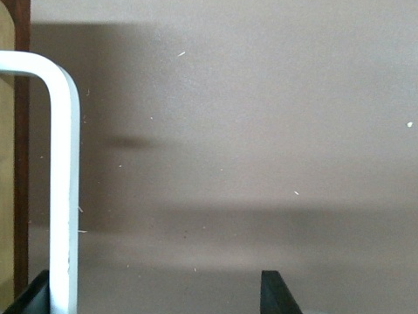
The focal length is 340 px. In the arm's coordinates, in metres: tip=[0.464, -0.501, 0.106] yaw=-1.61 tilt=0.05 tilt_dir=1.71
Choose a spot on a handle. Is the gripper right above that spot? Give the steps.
Handle: at (64, 203)
Spot straight below the gripper: (178, 219)
Error right in the image ≈ -0.033 m
Error up in the image ≈ 0.049 m
Image right, in the arm's axes = (cos(yaw), sin(yaw)) = (cos(-1.61), sin(-1.61)) = (-0.039, -0.999)
Image up, in the arm's axes = (-sin(yaw), cos(yaw)) = (0.999, -0.039)
Move = error right * image right + error up * image up = -0.033 * (-0.039, -0.999) + 0.049 * (0.999, -0.039) = (0.050, 0.031) m
New position = tip + move = (0.464, -0.501) + (0.050, 0.031) = (0.514, -0.470) m
Length of the move = sqrt(0.050^2 + 0.031^2) = 0.059 m
Lined up (within 0.02 m)? 0.059 >= 0.02, so no
